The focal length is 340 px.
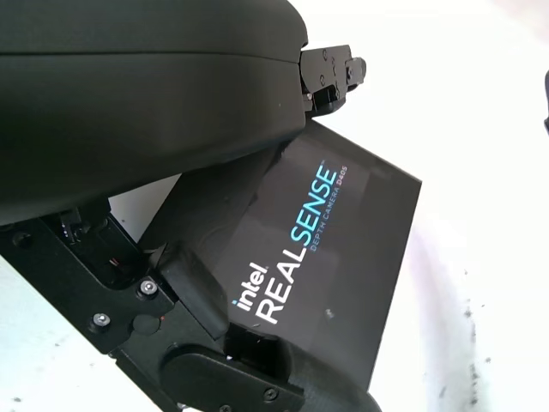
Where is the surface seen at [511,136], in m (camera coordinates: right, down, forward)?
(0.142, -0.039, 0.198)

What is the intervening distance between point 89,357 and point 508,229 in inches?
7.97

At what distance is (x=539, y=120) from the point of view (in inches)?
8.32

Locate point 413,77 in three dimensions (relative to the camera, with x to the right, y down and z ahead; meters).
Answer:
(0.076, -0.068, 0.181)

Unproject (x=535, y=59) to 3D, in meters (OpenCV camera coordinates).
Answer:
(0.175, -0.096, 0.223)

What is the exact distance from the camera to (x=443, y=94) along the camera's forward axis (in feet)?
0.610

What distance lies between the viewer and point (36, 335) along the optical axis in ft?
0.330

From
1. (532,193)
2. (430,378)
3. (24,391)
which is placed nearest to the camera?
(24,391)

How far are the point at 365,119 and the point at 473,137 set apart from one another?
0.235ft

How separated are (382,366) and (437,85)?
0.149 meters

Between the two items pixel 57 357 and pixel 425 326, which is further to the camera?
pixel 425 326

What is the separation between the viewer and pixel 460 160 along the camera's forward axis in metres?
0.179

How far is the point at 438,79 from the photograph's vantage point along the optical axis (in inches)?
7.37

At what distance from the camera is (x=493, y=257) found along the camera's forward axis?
0.565 feet

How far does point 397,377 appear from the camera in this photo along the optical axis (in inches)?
5.45

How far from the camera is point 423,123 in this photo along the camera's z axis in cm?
17.6

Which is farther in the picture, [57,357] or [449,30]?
[449,30]

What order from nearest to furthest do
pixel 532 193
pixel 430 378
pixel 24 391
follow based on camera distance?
pixel 24 391, pixel 430 378, pixel 532 193

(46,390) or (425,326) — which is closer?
(46,390)

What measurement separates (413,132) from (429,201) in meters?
0.036

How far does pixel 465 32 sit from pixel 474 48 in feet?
0.038

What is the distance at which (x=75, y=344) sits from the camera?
10.4 centimetres

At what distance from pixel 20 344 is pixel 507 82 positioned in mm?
273
